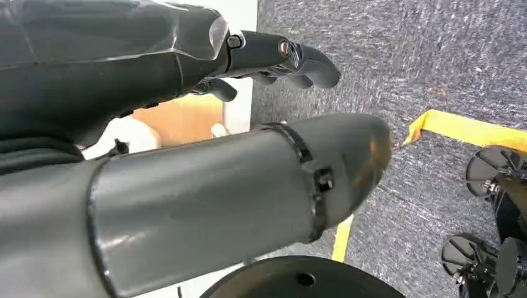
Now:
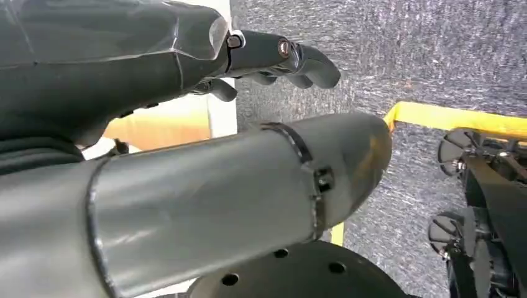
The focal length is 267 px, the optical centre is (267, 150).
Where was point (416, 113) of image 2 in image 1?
[447, 124]
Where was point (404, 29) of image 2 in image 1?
[447, 31]
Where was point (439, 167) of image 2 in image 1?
[465, 185]
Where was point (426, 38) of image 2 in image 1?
[472, 43]
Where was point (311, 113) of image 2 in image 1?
[331, 110]
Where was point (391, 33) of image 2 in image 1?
[432, 34]
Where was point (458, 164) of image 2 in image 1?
[491, 185]
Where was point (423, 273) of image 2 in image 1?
[429, 292]
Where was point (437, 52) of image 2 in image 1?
[482, 60]
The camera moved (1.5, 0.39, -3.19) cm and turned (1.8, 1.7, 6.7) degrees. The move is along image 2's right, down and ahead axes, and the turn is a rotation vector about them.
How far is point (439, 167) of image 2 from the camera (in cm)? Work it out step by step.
In image 1: (465, 185)
Lens distortion: small
With the camera's turn undone = (465, 185) rotated by (-1.8, -1.7, -6.7) degrees = (457, 170)
Parallax in x = 457 − 439 = 18 px
Pixels from centre = 457 − 267 = 190 px
Depth = (focal length × move right − pixels from centre × move ahead) / parallax = (267 × 1.5 − 190 × (-3.19)) / 18 = (400.5 − (-606.1)) / 18 = 1006.6 / 18 = 55.9 cm
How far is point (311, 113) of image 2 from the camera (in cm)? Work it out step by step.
In image 1: (331, 110)
Lens distortion: small
With the camera's turn undone = (331, 110) rotated by (-1.8, -1.7, -6.7) degrees = (318, 112)
Parallax in x = 318 − 311 = 7 px, too small to triangulate
Depth ≈ 82.0 cm
